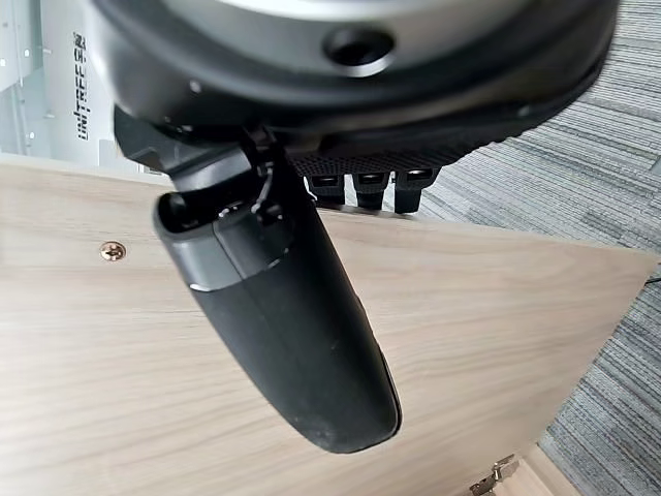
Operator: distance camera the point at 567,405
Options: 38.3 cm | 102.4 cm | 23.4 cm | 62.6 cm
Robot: 62.6 cm
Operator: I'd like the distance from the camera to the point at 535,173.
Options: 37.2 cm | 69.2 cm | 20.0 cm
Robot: 69.2 cm
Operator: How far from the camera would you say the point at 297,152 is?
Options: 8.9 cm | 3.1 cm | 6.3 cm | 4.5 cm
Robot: 6.3 cm
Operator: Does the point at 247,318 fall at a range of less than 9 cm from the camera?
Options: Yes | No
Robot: Yes
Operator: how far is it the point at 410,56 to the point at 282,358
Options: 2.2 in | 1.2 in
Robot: 2.2 in
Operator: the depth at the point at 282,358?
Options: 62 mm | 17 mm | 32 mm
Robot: 62 mm
